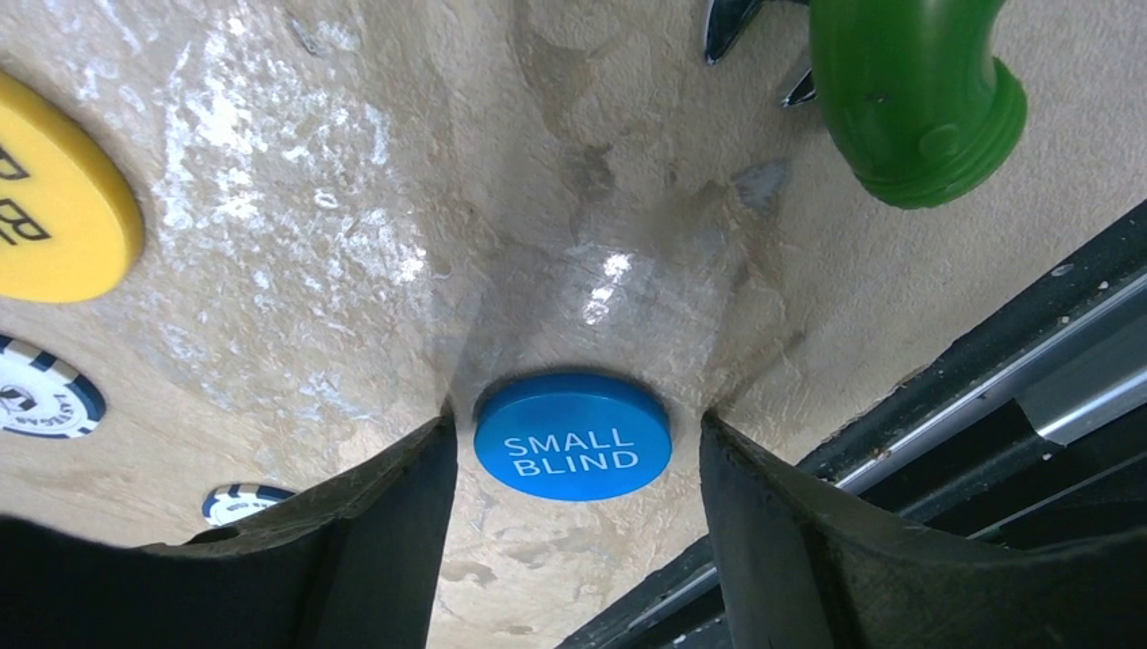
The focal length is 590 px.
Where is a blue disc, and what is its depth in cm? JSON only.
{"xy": [571, 440], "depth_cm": 14.3}
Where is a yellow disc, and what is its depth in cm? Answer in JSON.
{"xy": [69, 212], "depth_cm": 10.0}
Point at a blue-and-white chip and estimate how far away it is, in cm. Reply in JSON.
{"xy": [53, 406], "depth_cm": 14.5}
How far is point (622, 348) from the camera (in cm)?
12.9
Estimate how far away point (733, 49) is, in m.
0.08
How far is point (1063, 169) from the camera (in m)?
0.10
